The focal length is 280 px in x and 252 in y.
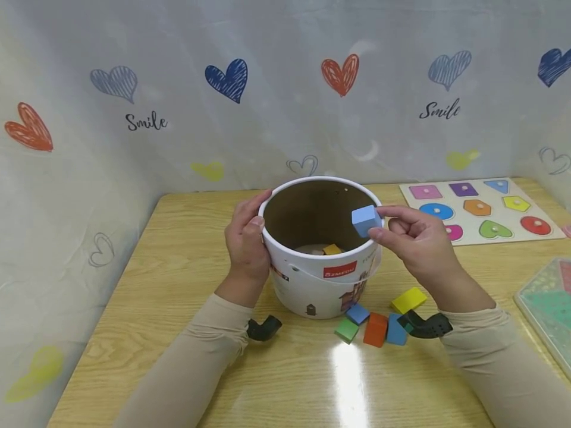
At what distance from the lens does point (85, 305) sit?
1.679 feet

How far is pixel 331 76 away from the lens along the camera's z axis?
51.6cm

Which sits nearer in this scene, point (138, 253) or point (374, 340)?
point (374, 340)

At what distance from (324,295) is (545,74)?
606mm

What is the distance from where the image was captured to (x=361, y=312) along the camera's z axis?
481mm

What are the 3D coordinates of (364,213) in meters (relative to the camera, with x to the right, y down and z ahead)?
(0.102, -0.001, 0.357)

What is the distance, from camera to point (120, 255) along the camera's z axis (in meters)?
0.636

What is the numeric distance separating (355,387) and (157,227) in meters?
0.548

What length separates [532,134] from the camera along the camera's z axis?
0.599 meters

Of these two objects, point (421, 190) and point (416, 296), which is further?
point (421, 190)

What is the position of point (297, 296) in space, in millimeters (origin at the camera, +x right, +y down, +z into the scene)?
(19, 143, 440)

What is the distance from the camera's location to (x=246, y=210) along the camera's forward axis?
414mm

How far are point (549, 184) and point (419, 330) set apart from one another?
606 mm

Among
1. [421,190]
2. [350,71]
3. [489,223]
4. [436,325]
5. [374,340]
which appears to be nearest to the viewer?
[436,325]

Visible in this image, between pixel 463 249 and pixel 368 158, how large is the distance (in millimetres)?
307

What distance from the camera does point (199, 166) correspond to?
2.290 feet

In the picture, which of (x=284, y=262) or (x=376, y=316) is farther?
(x=376, y=316)

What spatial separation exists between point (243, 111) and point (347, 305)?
457 millimetres

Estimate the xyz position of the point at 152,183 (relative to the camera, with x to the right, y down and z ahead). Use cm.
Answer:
(-32.4, -8.4, 71.1)

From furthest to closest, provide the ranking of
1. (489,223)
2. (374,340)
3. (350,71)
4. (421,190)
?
(421,190) → (489,223) → (350,71) → (374,340)

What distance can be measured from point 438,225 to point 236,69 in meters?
0.443

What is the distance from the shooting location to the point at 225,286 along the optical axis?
0.399 meters

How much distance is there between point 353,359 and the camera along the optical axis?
442mm
